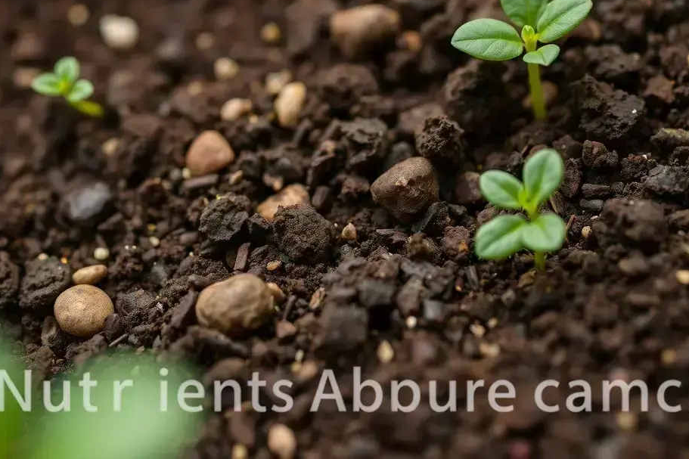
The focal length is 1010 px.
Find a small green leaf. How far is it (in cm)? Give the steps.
Location: (488, 40)
Edges: (454, 35), (522, 44)
Span in the image = sqrt((522 - 454)^2 + (44 - 35)^2) = 69 px
Actual span ≈ 1.4 cm
Distance = focal length * actual span / span in the image = 1010 * 1.4 / 69 = 20.5 cm
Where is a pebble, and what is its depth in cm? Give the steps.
Location: (236, 305)
Edges: (196, 312), (274, 298)
Span in the image = sqrt((274 - 196)^2 + (312 - 298)^2) = 79 px
Actual span ≈ 1.5 cm
Distance = focal length * actual span / span in the image = 1010 * 1.5 / 79 = 19.2 cm
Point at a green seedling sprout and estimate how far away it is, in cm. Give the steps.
Location: (526, 200)
Edges: (504, 258), (544, 149)
Span in the image = sqrt((544 - 504)^2 + (258 - 149)^2) = 116 px
Actual span ≈ 2.1 cm
Distance = focal length * actual span / span in the image = 1010 * 2.1 / 116 = 18.3 cm
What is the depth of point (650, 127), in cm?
21.0
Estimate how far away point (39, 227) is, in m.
0.233
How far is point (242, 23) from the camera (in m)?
0.266
